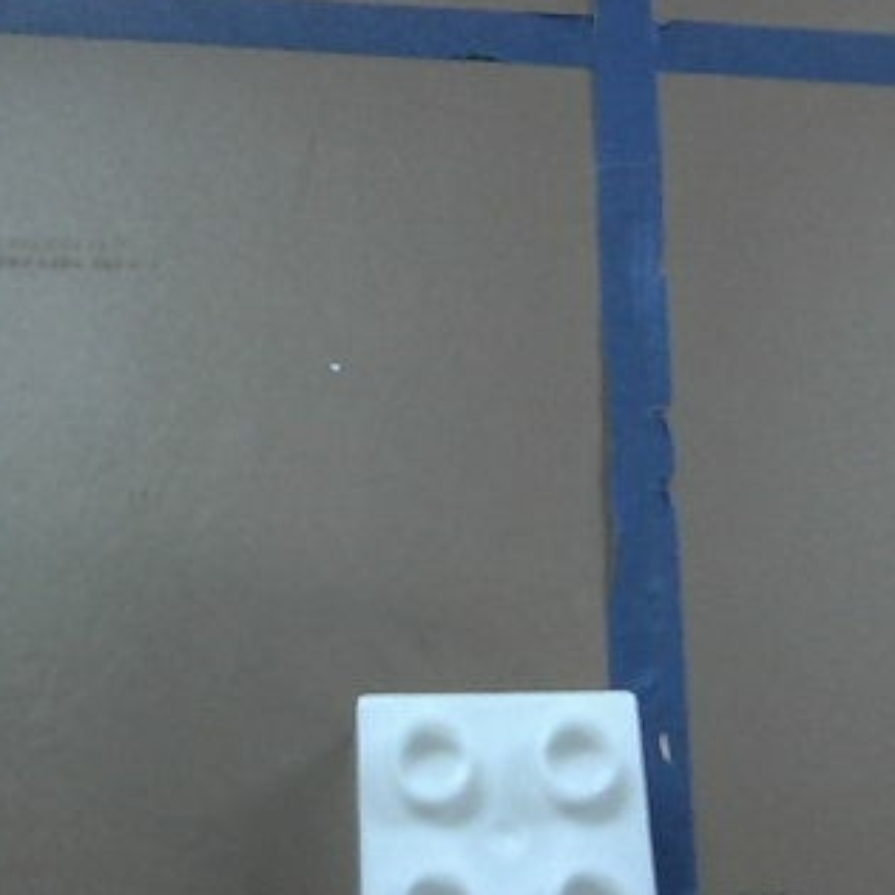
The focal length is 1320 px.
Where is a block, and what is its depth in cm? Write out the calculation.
Location: (504, 802)
Edges: (362, 845), (649, 841)
Size in the image = √((649 − 362)² + (845 − 841)²) = 287 px
True size ≈ 3.1 cm
Distance = focal length × true size / size in the image = 1320 × 3.1 / 287 = 14.3 cm
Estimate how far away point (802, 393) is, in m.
0.186
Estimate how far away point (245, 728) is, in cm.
16.7
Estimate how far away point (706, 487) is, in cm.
18.1
